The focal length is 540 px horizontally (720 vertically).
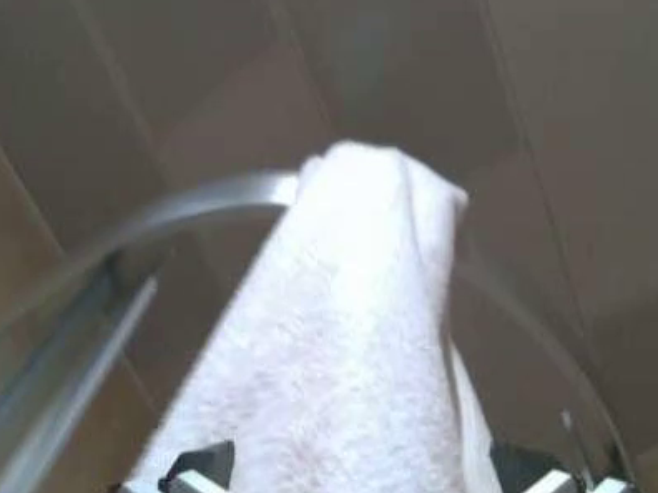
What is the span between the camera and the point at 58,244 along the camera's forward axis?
110.4cm

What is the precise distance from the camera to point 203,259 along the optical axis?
1071mm

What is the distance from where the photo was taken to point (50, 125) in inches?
40.35

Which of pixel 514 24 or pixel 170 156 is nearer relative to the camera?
pixel 514 24

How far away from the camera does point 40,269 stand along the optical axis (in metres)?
1.05

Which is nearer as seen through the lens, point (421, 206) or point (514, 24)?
point (421, 206)

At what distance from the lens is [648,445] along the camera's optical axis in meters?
1.12

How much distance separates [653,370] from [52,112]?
122.6cm

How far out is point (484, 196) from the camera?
981 mm

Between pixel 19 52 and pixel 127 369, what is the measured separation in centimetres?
50.2

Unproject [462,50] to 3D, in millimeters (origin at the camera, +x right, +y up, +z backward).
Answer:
(222, 242, -902)

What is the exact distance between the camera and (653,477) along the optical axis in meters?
1.10

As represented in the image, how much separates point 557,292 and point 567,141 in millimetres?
224

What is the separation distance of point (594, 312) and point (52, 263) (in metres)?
1.07

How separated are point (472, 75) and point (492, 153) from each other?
112mm

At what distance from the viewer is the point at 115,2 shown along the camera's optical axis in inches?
36.86

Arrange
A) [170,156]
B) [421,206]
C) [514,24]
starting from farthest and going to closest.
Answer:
[170,156]
[514,24]
[421,206]

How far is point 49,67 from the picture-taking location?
38.92 inches

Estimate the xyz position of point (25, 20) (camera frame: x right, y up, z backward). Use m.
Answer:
(-0.532, 0.297, -0.966)

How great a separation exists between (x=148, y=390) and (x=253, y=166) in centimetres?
46.6

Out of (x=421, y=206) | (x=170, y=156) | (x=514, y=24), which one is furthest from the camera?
(x=170, y=156)

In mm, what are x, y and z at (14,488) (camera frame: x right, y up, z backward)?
(-236, -136, -400)

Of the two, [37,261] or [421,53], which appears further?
[37,261]
